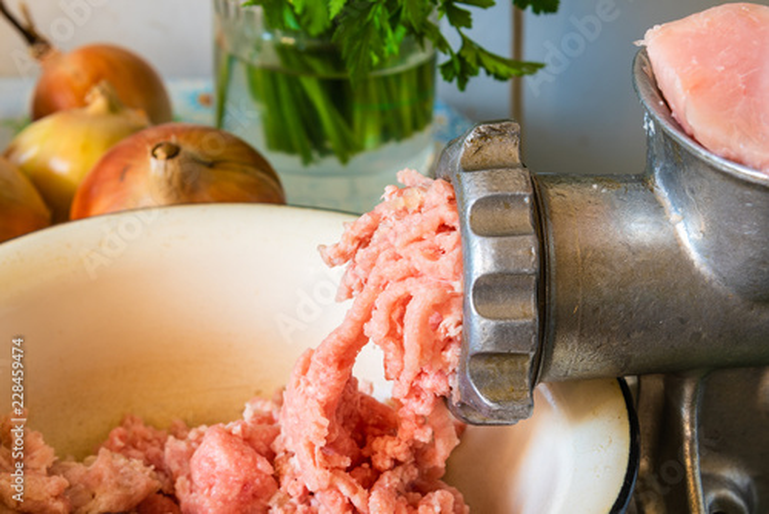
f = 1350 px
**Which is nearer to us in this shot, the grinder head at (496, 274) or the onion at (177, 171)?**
The grinder head

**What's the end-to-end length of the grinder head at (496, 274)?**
7.5 cm

